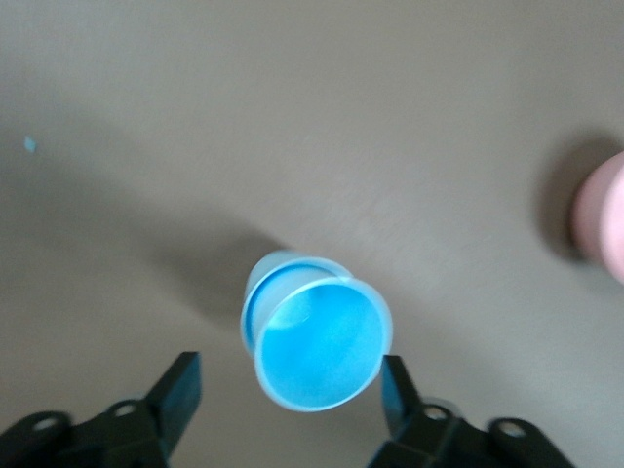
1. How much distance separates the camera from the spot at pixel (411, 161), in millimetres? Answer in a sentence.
From the viewpoint of this photo, the spot at pixel (411, 161) is 319 mm away.
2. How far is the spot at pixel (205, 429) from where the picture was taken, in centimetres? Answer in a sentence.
In this image, the depth of the spot at pixel (205, 429) is roughly 31 cm.
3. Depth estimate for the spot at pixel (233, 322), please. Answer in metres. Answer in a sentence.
Measured from the camera, the spot at pixel (233, 322) is 0.30 m away.
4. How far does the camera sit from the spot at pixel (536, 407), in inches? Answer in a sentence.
The spot at pixel (536, 407) lies at roughly 16 in from the camera.
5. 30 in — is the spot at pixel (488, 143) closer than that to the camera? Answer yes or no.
yes
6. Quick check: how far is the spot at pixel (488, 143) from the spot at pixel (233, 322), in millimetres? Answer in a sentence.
Going straight from the spot at pixel (488, 143) to the spot at pixel (233, 322) covers 269 mm.
